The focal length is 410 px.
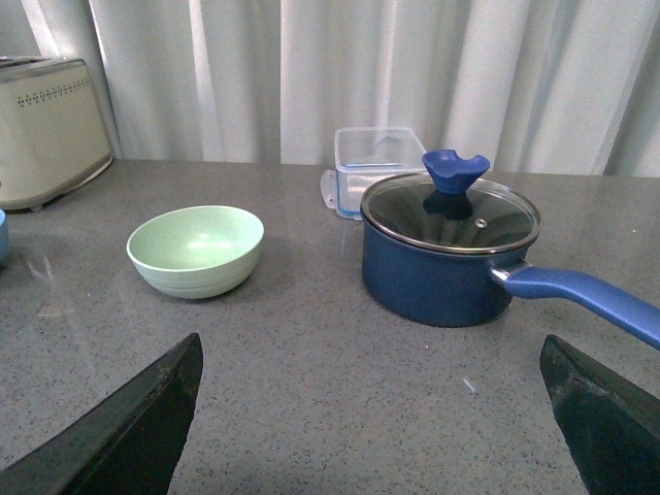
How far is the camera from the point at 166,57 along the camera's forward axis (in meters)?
0.710

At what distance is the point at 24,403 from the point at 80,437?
324mm

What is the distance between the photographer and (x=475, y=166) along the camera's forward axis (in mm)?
372

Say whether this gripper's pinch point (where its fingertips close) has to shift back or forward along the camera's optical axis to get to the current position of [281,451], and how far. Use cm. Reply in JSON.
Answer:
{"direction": "forward", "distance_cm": 17.9}

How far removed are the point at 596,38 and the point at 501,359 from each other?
22.75 inches

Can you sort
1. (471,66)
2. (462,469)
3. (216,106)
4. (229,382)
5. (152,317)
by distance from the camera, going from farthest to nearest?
(216,106) → (471,66) → (152,317) → (229,382) → (462,469)

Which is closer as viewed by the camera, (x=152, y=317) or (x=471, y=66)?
(x=152, y=317)

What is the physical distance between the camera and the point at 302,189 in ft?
2.203

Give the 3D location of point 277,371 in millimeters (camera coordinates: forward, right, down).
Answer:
(339, -44, 99)

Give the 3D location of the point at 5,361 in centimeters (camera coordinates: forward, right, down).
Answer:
(34.8, -27.8, 9.3)

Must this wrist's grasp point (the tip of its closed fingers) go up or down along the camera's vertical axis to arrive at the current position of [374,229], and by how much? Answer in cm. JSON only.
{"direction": "up", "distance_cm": 4.3}

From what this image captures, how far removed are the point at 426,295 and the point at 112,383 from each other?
0.273 m

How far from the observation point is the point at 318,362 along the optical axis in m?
0.348

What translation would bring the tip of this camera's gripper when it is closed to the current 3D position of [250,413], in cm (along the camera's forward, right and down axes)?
(20.4, -6.8, 9.7)

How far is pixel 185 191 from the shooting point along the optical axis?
662 millimetres

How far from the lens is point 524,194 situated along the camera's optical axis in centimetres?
66.3

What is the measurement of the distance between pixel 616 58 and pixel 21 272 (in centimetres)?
88.9

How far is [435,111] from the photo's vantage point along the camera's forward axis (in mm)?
727

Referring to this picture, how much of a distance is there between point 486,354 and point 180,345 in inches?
12.68

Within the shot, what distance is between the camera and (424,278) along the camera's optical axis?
0.360m

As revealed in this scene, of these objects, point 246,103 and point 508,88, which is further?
point 246,103

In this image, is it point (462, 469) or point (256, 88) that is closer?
point (462, 469)

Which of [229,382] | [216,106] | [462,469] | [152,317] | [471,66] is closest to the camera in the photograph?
[462,469]

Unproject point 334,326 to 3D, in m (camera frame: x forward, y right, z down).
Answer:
(0.388, 0.004, 0.070)

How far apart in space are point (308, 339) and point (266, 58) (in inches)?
21.37

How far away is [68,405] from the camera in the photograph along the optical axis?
1.014 ft

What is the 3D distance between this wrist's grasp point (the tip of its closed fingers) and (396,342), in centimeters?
28.0
